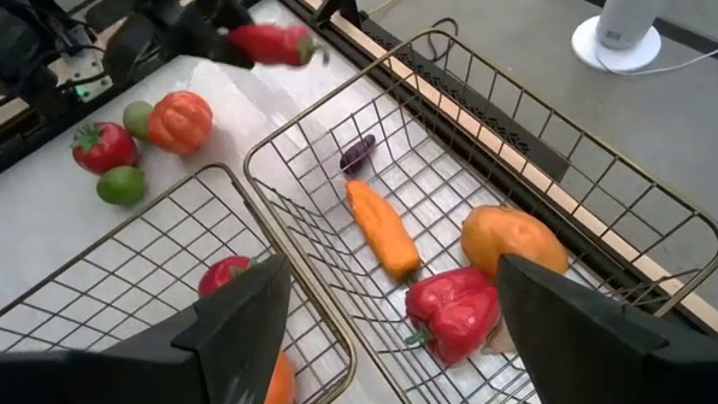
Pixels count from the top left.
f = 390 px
- please estimate depth for the lumpy red pepper at (x=452, y=312)
Answer in metres. Digits only.
= 0.31
- The tapered orange carrot at (x=382, y=232) is how far from the lumpy red pepper at (x=452, y=312)? Answer in metres. Digits only.
= 0.10
- Estimate the distance from the camera to the tapered orange carrot at (x=382, y=232). Answer in metres. Digits only.
= 0.38
- what's the real distance the spot at pixel (x=572, y=24) to the spot at pixel (x=227, y=136)
Answer in metres. Digits only.
= 1.63
